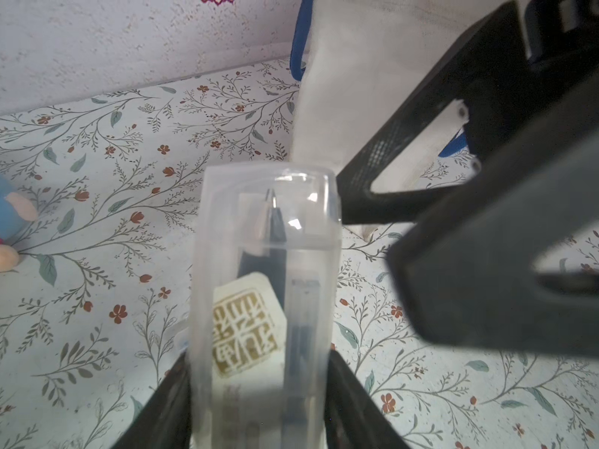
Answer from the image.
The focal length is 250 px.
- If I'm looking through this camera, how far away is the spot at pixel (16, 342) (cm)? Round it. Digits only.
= 19
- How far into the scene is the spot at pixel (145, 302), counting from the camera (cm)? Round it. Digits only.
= 23
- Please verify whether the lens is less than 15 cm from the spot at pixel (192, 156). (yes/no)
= no
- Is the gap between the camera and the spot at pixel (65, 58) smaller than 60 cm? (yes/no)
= yes
